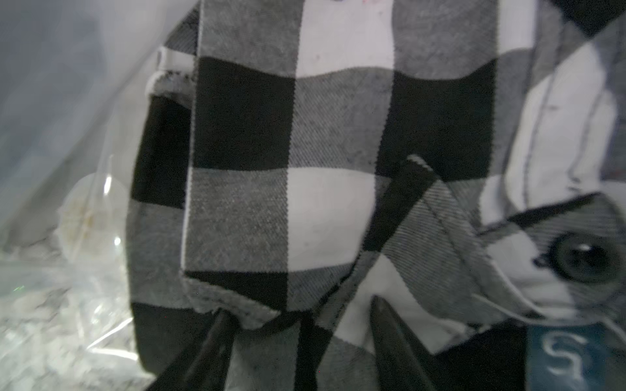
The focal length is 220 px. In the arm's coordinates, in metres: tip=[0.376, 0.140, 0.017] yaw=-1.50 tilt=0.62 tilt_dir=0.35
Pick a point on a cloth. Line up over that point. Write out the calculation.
Cloth: pixel (379, 147)
Going straight down, the gripper lands at: (309, 309)
Offset right in the image ≈ 0.032 m
Offset up in the image ≈ 0.069 m
Image right, in the arm's axes = (cos(yaw), sin(yaw)) = (cos(-1.50), sin(-1.50)) = (0.071, -0.997)
Image up, in the arm's axes = (-sin(yaw), cos(yaw)) = (0.997, 0.071)
Move = offset right · image right + offset up · image up = 0.032 · (0.071, -0.997) + 0.069 · (0.997, 0.071) = (0.071, -0.027) m
New position = tip + move = (0.376, 0.140) + (0.071, -0.027) = (0.447, 0.113) m
Length of the move = √(0.071² + (-0.027)²) = 0.076 m
Lined up before moving (within 0.02 m)? 0.076 ≥ 0.02, so no
